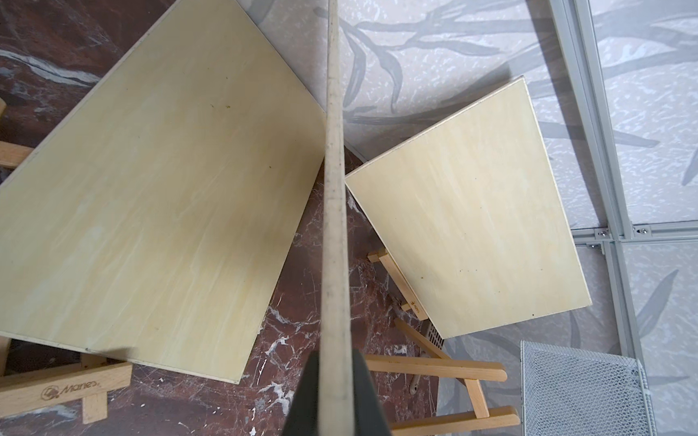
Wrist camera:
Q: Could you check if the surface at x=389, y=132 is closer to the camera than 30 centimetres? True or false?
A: false
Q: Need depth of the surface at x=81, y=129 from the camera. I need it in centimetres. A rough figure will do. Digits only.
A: 24
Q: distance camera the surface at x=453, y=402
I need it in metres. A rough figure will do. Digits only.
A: 0.77
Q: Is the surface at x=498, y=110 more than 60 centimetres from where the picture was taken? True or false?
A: false
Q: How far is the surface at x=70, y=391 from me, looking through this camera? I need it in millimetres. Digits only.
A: 227
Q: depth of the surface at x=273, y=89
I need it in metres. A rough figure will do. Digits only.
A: 0.42
